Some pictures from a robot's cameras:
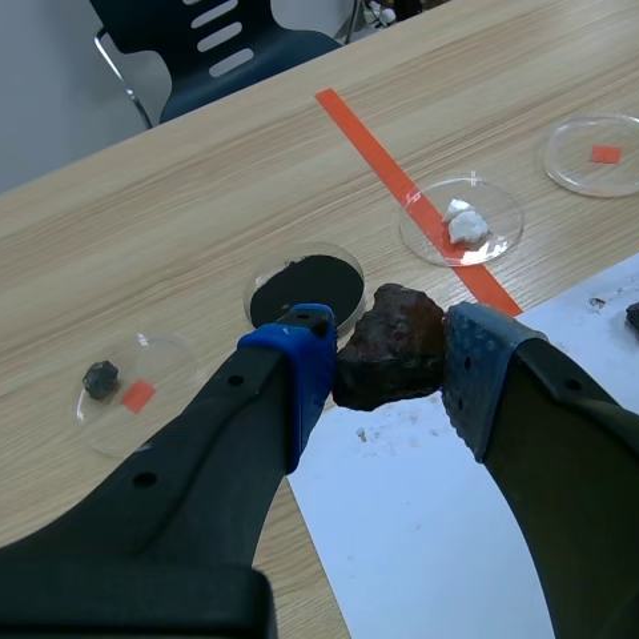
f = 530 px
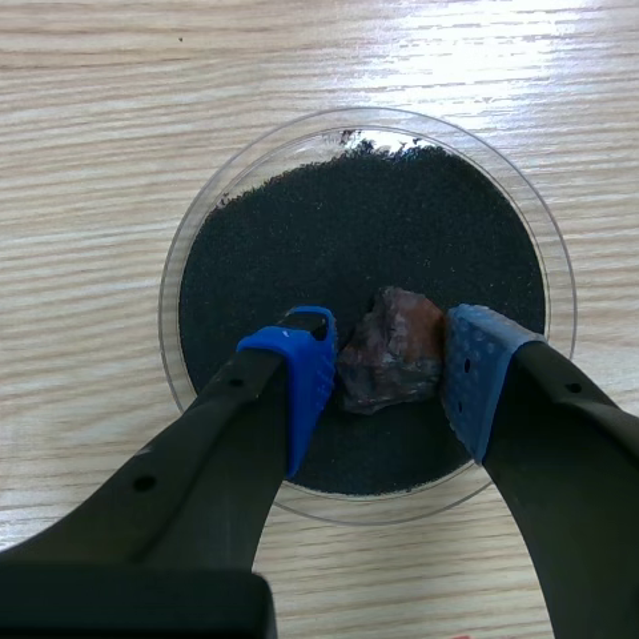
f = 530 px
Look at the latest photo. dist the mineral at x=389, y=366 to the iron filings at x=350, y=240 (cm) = 3.5
